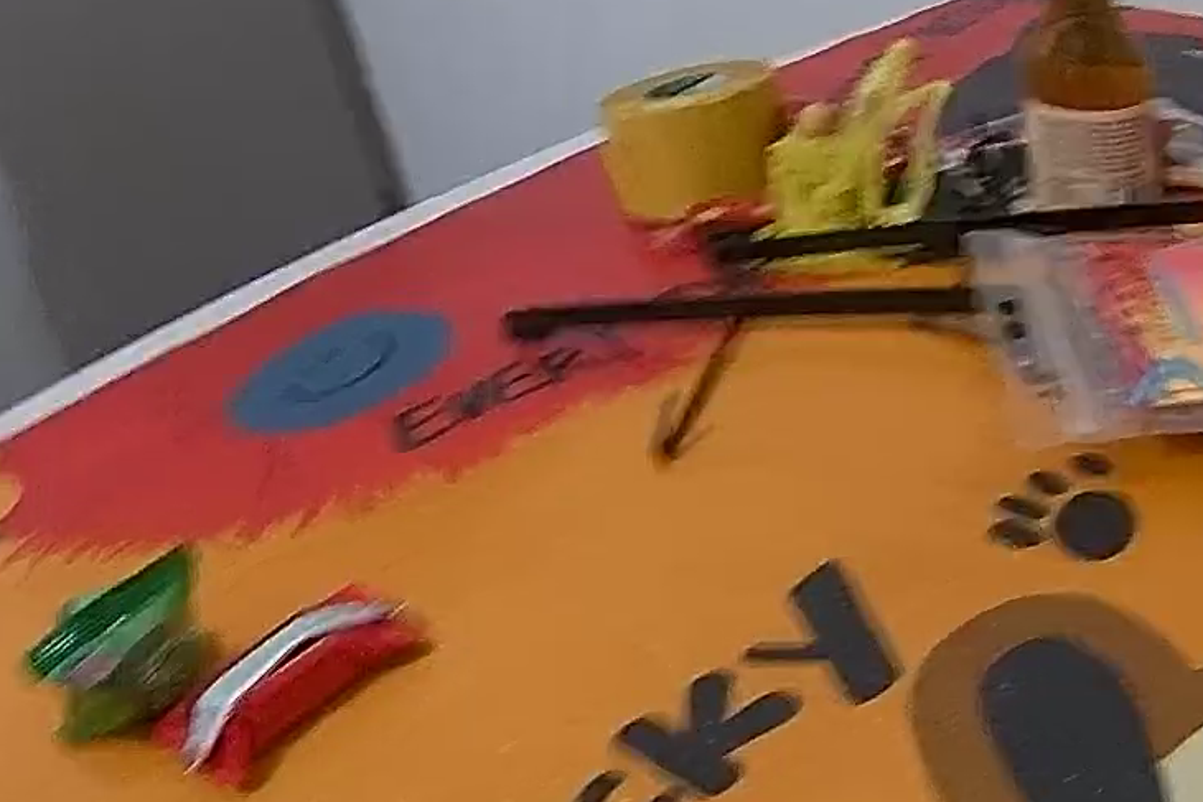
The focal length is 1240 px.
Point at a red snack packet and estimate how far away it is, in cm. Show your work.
Location: (346, 636)
Edges: (186, 765), (393, 603)
Apparent size = sqrt((393 - 186)^2 + (765 - 603)^2) = 263 px
True size ≈ 6.9 cm
Distance = focal length * true size / apparent size = 1240 * 6.9 / 263 = 32.5 cm
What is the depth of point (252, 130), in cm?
196.4
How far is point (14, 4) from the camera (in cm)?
170.6
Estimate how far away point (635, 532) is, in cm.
34.4
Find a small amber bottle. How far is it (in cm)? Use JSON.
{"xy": [1088, 94], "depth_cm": 37.2}
